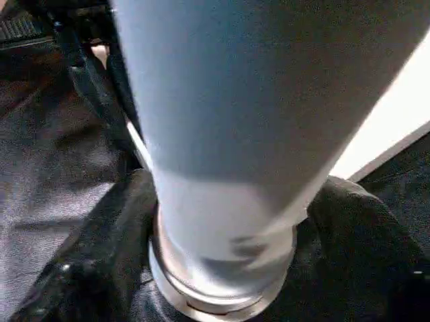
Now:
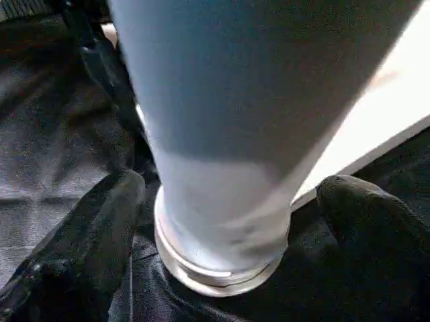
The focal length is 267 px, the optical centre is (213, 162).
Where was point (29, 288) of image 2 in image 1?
on the gripper
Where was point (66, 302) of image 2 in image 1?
on the gripper
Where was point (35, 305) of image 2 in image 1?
on the gripper
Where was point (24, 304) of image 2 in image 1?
on the gripper
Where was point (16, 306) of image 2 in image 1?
on the gripper
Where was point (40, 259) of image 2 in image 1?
on the gripper
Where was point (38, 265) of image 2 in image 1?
on the gripper
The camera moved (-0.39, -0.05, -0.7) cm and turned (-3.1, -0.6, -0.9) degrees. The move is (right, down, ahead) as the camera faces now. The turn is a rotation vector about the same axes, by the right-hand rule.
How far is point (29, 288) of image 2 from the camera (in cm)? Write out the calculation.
Same point in image 1: it moves with the camera, so can't triangulate
Estimated depth ~ 5.4 cm
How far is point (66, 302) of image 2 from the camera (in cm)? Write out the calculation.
Same point in image 1: it moves with the camera, so can't triangulate
Estimated depth ~ 5.7 cm
